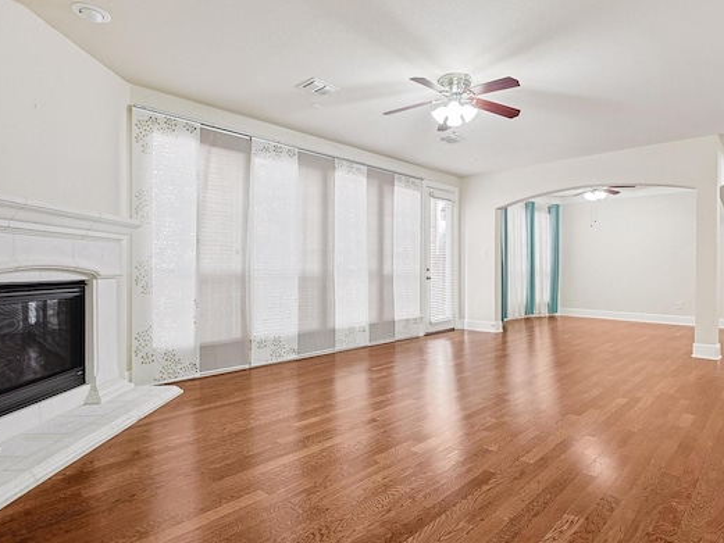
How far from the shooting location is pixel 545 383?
4046 millimetres

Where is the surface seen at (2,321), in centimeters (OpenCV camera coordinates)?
(-228, 32, 280)

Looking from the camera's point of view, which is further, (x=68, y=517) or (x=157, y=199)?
(x=157, y=199)

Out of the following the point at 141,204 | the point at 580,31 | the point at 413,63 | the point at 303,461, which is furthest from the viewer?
the point at 141,204

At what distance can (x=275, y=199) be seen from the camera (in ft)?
16.4

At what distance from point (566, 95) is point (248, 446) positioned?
13.3ft

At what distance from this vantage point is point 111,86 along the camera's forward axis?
379cm

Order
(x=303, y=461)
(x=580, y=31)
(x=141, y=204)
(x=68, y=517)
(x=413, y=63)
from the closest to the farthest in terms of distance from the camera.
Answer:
(x=68, y=517) < (x=303, y=461) < (x=580, y=31) < (x=413, y=63) < (x=141, y=204)

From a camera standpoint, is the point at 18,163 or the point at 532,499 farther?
the point at 18,163

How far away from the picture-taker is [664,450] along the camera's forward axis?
8.27ft

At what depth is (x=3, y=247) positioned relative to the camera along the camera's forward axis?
2.65 m

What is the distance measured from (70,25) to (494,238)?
6.21 metres

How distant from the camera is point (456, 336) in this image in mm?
6960

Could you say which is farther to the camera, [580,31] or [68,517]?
[580,31]

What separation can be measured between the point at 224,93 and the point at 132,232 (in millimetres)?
1574

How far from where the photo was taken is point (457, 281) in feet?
25.4

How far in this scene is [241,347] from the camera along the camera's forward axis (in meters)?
4.72

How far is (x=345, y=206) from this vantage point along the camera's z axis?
578 centimetres

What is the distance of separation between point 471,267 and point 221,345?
189 inches

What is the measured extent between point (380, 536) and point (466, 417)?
1.57 metres

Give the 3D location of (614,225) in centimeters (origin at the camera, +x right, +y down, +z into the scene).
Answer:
(564, -102, 925)

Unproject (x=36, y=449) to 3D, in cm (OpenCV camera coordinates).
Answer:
(-187, 102, 253)

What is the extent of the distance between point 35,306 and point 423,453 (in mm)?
2830
